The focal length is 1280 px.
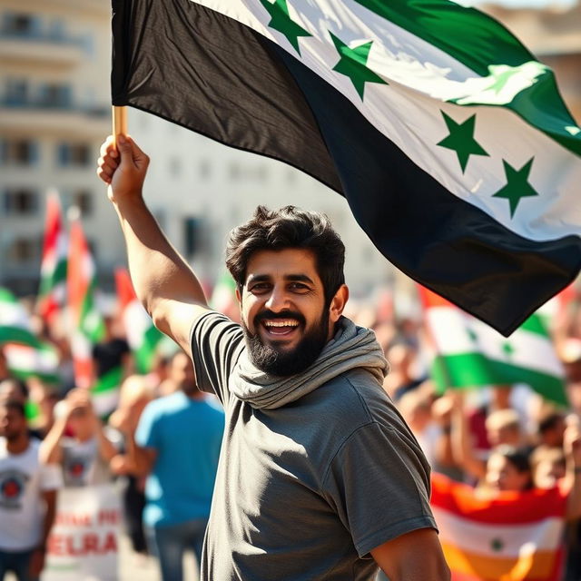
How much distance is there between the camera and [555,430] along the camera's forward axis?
7.88 meters

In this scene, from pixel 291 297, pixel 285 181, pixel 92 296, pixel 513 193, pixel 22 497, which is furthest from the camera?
pixel 285 181

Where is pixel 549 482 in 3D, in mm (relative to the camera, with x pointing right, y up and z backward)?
(1467, -1087, -7242)

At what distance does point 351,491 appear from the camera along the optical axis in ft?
9.51

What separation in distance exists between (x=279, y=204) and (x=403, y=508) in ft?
224

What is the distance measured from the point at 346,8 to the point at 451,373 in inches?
222

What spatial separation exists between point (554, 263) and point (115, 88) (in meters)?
1.57

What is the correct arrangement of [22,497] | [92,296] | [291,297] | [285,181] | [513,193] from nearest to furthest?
[291,297] < [513,193] < [22,497] < [92,296] < [285,181]

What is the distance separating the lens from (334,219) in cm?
7450

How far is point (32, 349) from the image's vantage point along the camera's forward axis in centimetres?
1388

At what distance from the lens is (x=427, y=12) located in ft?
13.5

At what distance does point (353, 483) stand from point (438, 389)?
6931 mm

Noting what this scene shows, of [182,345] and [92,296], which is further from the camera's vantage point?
[92,296]

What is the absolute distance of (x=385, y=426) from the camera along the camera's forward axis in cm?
295

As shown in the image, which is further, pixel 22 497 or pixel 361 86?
pixel 22 497

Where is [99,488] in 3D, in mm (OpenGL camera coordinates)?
(-1321, -1371, -8844)

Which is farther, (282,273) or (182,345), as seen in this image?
(182,345)

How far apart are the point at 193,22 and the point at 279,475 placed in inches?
71.5

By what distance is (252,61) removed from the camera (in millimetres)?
4133

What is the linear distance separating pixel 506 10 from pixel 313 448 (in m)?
71.1

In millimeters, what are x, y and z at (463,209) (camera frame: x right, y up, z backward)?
(496, 233, -3672)

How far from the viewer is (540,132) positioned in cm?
378

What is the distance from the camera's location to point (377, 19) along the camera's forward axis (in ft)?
13.3
